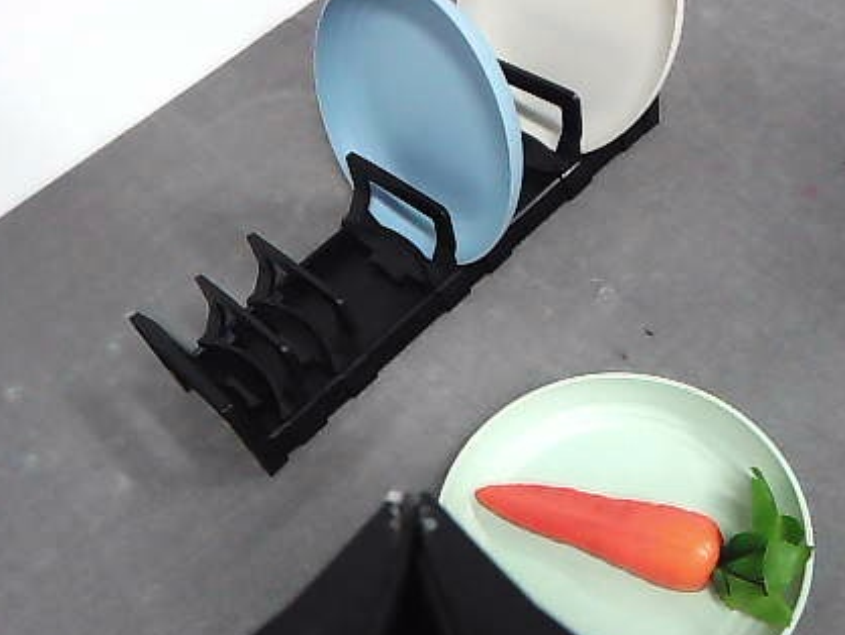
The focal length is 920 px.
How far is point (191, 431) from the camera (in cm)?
64.3
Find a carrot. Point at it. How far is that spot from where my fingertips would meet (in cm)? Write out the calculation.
Where the fingertips would meet: pixel (410, 524), depth ≈ 13.3 cm
Carrot: pixel (668, 545), depth ≈ 48.2 cm
Ahead = object depth − fingertip depth = 48.2 − 13.3 = 34.9 cm
Right of the fingertips ≈ 13.4 cm
Down from the fingertips ≈ 8.1 cm
Straight-line distance = √(ahead² + right² + down²) = √(34.9² + 13.4² + 8.1²) = 38.3 cm
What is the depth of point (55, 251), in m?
0.793
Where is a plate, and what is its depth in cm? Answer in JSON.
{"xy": [411, 89], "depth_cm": 62.3}
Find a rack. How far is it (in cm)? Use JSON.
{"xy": [277, 369], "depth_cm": 62.9}
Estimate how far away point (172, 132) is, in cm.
85.9
